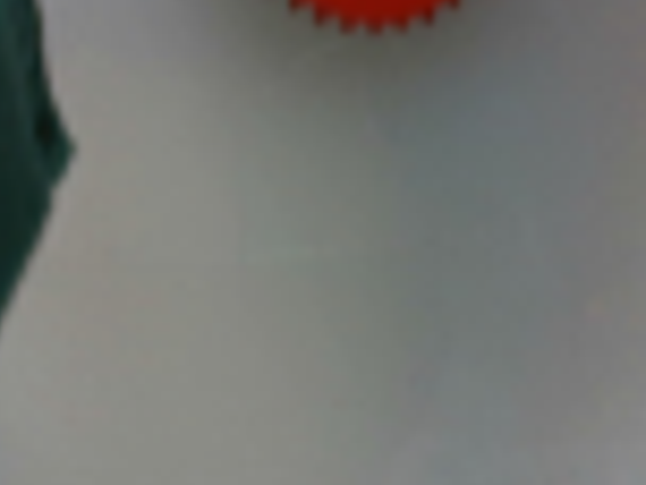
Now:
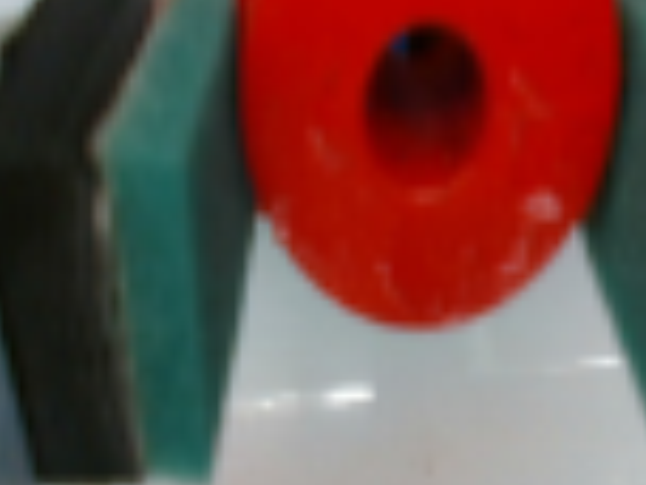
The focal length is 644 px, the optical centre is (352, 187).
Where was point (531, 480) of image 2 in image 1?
out of view
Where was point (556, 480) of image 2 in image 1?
out of view
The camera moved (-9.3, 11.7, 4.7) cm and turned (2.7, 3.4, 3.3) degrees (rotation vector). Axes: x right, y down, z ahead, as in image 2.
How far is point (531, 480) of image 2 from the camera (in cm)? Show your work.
Same point in image 1: out of view, so can't triangulate
Depth ≈ 33.6 cm
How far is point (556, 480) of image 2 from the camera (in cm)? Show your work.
Same point in image 1: out of view, so can't triangulate
Depth ≈ 33.6 cm
